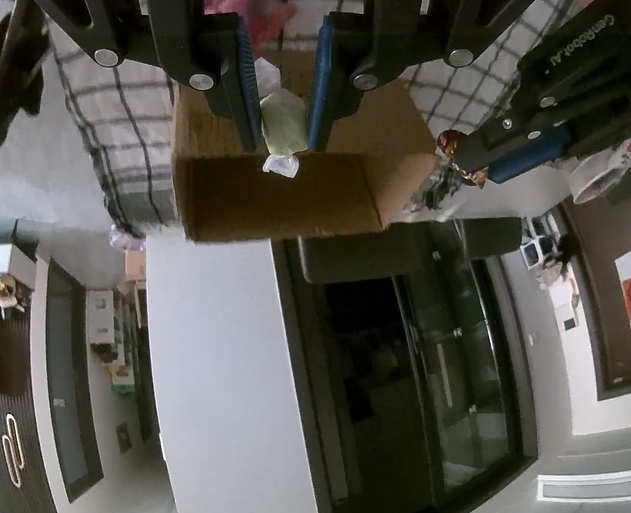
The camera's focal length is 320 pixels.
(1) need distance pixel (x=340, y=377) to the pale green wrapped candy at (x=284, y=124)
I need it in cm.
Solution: Approximately 162 centimeters.
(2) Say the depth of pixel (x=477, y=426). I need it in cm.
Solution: Roughly 158 centimeters.
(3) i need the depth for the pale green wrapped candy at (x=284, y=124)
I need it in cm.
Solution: Roughly 12 centimeters from the viewpoint.
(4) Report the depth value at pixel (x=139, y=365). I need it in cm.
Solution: 333 centimeters or so.
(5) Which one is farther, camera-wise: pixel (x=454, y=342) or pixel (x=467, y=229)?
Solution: Pixel (x=454, y=342) is the more distant one.
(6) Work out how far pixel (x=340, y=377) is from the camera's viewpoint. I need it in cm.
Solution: Around 158 centimeters.
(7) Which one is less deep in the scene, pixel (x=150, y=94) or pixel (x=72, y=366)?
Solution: That's pixel (x=150, y=94).
